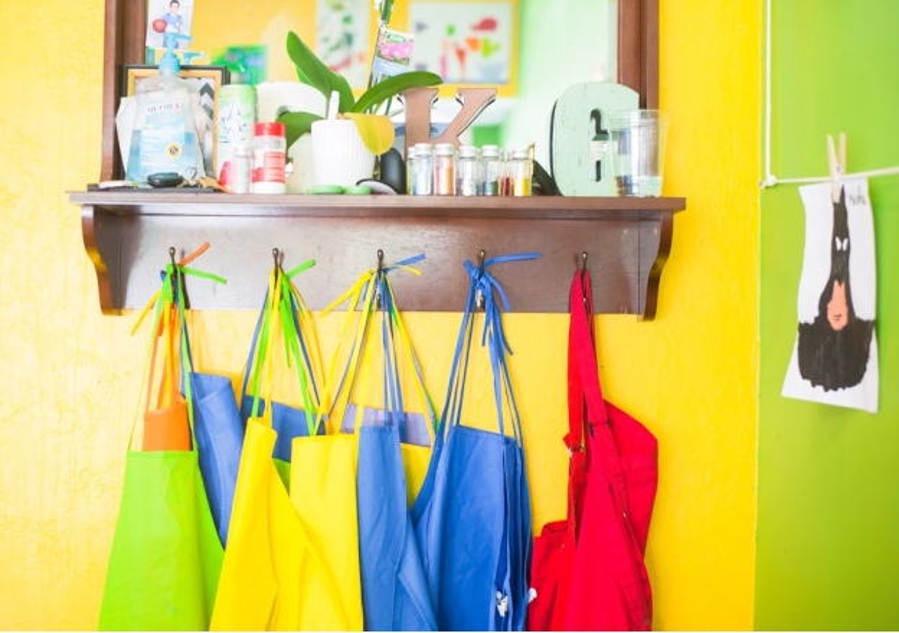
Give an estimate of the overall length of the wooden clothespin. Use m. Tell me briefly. Around 0.08 m long.
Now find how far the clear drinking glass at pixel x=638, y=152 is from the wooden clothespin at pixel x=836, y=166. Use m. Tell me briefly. Around 0.23 m, point to point.
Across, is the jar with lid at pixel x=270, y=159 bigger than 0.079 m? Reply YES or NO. NO
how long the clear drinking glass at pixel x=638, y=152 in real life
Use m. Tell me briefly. Looks like 0.10 m.
